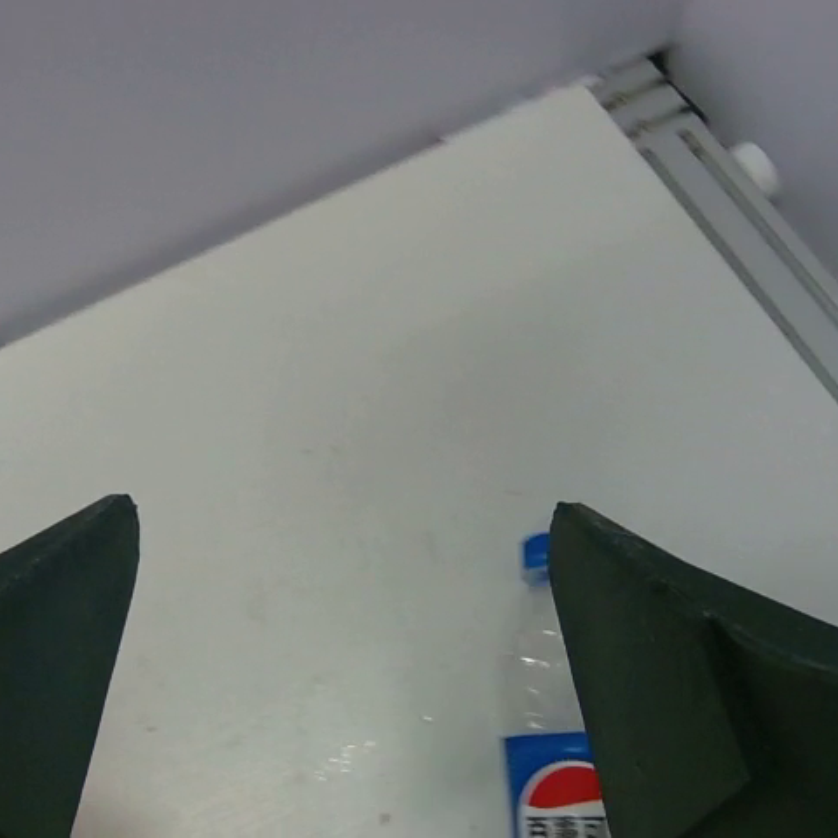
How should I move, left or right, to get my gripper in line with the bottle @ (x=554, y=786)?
right
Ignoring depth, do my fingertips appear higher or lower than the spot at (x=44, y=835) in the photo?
higher
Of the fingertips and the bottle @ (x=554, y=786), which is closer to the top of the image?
the fingertips
